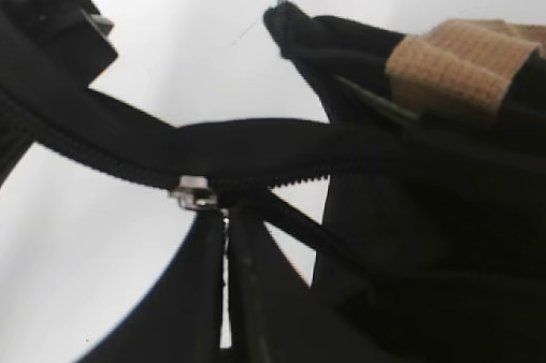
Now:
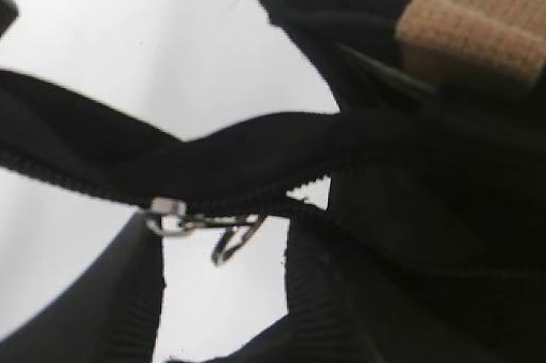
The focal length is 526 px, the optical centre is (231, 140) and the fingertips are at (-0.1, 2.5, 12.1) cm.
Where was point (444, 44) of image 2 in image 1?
[424, 79]
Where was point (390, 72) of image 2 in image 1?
[380, 101]
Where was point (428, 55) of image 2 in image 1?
[412, 89]
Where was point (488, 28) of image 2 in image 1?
[460, 67]
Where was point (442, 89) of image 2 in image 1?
[423, 116]
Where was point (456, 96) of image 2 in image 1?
[434, 121]
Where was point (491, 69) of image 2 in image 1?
[462, 99]
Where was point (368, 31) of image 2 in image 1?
[362, 66]
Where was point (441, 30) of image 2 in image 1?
[422, 67]
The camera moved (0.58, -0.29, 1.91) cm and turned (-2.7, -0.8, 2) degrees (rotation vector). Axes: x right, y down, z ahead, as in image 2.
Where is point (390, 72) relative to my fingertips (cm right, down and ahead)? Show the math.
Match in image 1: (380, 101)
Lens distortion: small
Without the rotation = (380, 101) rotated by (2.7, 0.8, -2) degrees = (387, 70)
Disparity in x = 387 - 390 = -3 px, too small to triangulate
Estimated depth: about 11.2 cm
Right of the camera = (x - centre x) * depth / focal length = (390 - 231) * 11.2 / 526 = 3.4 cm
Down from the camera = (y - centre y) * depth / focal length = (72 - 140) * 11.2 / 526 = -1.4 cm
Offset = (right, down, depth) - fingertips = (3.4, -1.4, 11.2) - (-0.1, 2.5, 12.1) = (3.5, -3.9, -0.9) cm
Between the fingers? no
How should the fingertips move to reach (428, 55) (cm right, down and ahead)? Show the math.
Match in image 1: (412, 89)
Lens distortion: small
Without the rotation = (412, 89) rotated by (2.7, 0.8, -2) degrees = (419, 57)
Disparity in x = 419 - 428 = -9 px, too small to triangulate
Estimated depth: about 10.6 cm
Right of the camera = (x - centre x) * depth / focal length = (428 - 231) * 10.6 / 526 = 4.0 cm
Down from the camera = (y - centre y) * depth / focal length = (55 - 140) * 10.6 / 526 = -1.7 cm
Offset = (right, down, depth) - fingertips = (4.0, -1.7, 10.6) - (-0.1, 2.5, 12.1) = (4.1, -4.2, -1.5) cm
Between the fingers? no
